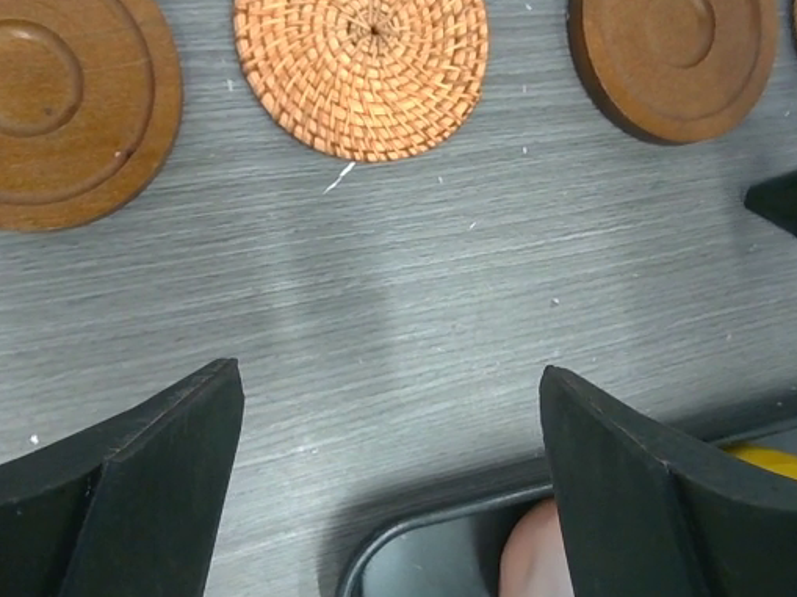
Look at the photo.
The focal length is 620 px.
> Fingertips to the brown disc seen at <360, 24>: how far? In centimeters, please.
about 16.4cm
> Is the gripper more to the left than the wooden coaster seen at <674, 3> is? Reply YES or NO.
YES
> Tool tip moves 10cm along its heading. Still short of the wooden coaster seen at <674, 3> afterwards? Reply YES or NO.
YES
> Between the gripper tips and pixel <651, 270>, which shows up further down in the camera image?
the gripper tips
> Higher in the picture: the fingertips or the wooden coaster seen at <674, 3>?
the wooden coaster seen at <674, 3>
